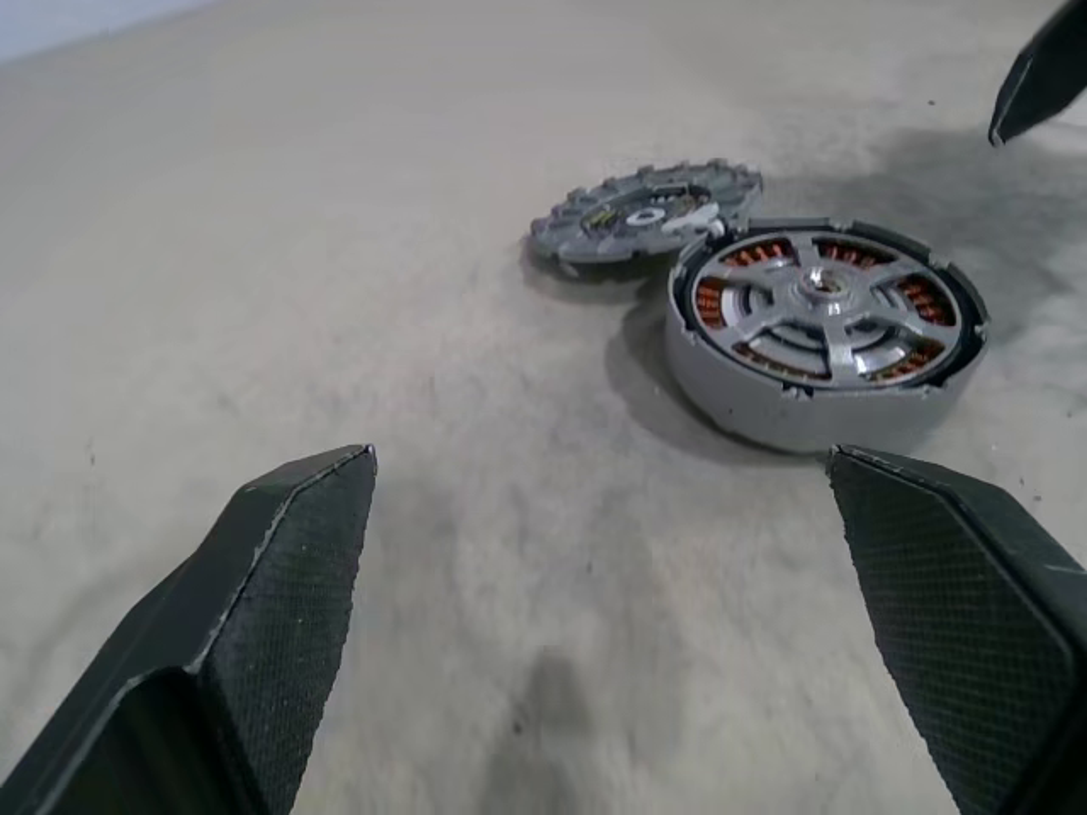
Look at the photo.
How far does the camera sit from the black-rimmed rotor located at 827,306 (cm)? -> 20.7 centimeters
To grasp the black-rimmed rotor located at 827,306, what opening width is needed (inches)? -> 3.6 inches
